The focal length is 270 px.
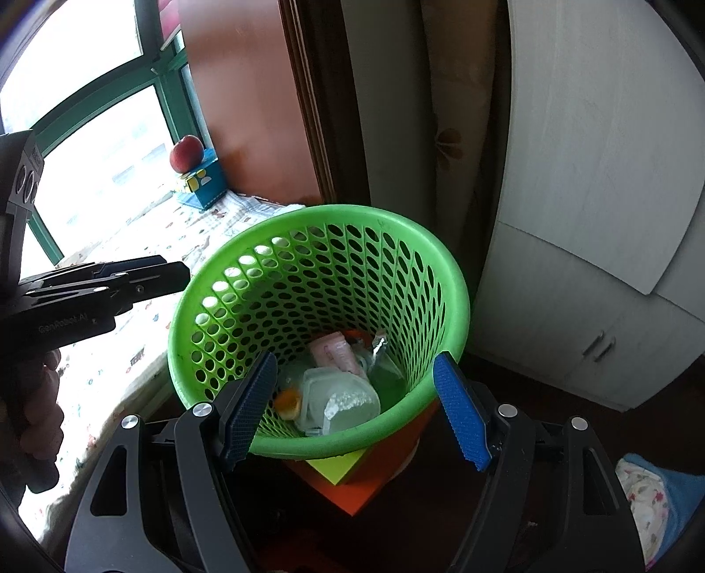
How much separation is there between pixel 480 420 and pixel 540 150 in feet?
1.395

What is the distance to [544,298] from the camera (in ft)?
1.576

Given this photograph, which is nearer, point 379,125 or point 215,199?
point 379,125

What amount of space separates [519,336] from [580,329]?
17.6 cm

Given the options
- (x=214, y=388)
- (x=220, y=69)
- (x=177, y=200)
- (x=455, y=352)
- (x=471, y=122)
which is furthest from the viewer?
(x=177, y=200)

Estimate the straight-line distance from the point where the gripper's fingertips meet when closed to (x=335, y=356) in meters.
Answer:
0.235

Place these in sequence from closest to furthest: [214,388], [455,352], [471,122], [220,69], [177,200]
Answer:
1. [455,352]
2. [214,388]
3. [220,69]
4. [471,122]
5. [177,200]

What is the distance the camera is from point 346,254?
1.124ft

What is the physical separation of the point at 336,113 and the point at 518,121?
275 millimetres

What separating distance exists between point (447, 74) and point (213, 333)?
57.2 cm

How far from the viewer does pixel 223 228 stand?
42.6 centimetres

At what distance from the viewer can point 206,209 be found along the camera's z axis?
20.20 inches

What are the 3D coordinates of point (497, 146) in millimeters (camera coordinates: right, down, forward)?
(312, -304, 481)

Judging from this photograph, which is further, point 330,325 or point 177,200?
point 177,200

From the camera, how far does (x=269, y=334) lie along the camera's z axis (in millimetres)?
368

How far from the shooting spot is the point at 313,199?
38.1cm

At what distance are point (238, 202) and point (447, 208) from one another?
0.477 meters

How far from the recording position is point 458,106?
1.372 feet

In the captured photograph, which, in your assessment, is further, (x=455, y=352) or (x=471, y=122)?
(x=471, y=122)

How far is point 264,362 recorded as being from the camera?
0.343 ft

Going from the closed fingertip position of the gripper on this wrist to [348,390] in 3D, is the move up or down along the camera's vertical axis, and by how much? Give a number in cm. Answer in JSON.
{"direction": "down", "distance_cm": 9.1}

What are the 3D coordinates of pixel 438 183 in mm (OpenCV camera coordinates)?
(195, -238, 585)

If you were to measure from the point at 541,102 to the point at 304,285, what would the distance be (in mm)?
445

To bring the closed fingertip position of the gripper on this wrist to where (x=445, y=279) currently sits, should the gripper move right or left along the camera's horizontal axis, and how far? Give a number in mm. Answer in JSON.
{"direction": "right", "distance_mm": 76}

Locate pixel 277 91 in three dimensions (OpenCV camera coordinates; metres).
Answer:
(-0.099, -0.245, 0.271)

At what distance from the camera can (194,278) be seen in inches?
9.98

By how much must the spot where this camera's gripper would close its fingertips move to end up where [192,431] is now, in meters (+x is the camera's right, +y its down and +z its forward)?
(-0.048, 0.006, -0.070)
